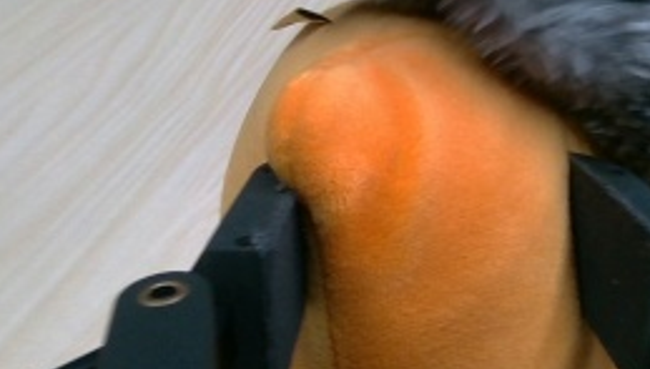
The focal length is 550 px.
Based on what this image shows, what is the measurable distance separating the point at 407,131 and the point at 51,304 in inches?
7.01

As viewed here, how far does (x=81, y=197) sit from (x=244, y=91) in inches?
3.69

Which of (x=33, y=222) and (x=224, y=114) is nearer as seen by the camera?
(x=33, y=222)

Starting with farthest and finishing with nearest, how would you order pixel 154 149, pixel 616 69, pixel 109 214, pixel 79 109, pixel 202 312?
pixel 79 109 > pixel 154 149 > pixel 109 214 > pixel 616 69 > pixel 202 312

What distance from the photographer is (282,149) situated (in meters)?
0.085

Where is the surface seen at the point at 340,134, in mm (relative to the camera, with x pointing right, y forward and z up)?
(2, 82, 8)

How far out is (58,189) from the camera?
0.825ft

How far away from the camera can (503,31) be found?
94 mm

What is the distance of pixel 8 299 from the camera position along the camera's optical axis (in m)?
0.215

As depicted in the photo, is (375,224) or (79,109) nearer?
(375,224)

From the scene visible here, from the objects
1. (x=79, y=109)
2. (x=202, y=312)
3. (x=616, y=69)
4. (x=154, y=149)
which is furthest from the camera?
(x=79, y=109)

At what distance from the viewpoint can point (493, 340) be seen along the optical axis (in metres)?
0.080

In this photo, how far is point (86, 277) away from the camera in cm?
21.9

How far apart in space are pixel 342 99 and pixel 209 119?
20.5 centimetres

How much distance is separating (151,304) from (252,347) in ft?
0.048

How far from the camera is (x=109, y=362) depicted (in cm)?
5.8

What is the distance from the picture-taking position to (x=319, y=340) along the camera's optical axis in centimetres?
8.8

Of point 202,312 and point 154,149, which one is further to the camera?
point 154,149

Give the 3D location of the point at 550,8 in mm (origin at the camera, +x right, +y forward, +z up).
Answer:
(39, 90, 31)

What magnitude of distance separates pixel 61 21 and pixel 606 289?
0.359 m

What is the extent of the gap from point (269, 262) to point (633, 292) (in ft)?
0.160

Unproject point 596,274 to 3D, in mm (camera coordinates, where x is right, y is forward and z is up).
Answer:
(41, 80, -14)

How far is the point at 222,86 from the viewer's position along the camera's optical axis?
29.5 centimetres
